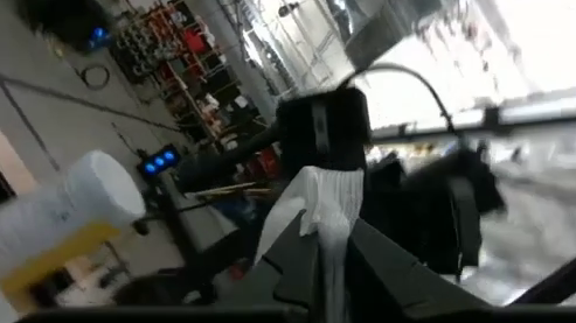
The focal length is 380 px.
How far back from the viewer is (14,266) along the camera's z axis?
446 millimetres

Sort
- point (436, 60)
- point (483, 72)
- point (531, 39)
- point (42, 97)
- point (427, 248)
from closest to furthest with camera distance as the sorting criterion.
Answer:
1. point (427, 248)
2. point (531, 39)
3. point (483, 72)
4. point (436, 60)
5. point (42, 97)

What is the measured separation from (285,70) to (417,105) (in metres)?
2.00

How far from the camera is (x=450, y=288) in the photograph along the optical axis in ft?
0.21

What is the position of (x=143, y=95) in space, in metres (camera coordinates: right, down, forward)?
(-1.775, -0.817, 4.654)

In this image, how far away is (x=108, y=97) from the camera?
13.874ft

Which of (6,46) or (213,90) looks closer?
(6,46)

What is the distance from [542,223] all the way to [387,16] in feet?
6.33

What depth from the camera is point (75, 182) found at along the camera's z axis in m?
0.46

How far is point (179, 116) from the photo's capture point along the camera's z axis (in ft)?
15.63

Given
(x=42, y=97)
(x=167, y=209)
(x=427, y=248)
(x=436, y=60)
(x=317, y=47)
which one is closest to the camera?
(x=427, y=248)

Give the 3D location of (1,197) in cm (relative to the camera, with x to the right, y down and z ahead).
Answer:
(-43.9, 5.6, 58.0)

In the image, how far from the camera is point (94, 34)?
407.9 centimetres

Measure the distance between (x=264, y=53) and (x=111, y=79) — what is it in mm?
1844

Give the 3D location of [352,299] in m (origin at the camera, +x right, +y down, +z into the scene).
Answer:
(0.015, 0.032, 0.087)

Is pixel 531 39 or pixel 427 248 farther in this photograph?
pixel 531 39

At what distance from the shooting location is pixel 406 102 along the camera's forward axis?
3065 millimetres

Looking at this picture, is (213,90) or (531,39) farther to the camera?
(213,90)

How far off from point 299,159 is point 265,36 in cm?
451.2

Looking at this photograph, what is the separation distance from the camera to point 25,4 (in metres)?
3.73

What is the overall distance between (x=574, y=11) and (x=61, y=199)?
2414 millimetres

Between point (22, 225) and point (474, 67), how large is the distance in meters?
2.71

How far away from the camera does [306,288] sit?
2.53 inches
